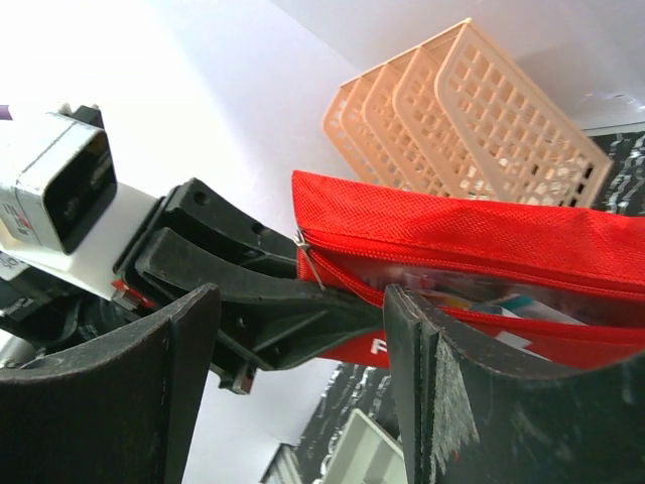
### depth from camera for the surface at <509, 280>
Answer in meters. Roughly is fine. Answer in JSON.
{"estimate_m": 0.16}

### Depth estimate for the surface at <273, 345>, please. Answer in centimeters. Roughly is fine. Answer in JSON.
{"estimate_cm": 22}

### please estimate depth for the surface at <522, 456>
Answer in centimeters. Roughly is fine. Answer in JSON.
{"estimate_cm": 6}

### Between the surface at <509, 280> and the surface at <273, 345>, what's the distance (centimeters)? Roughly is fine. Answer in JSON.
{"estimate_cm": 12}

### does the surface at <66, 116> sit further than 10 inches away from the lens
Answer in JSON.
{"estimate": false}

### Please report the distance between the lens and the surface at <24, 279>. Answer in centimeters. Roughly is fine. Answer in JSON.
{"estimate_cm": 22}

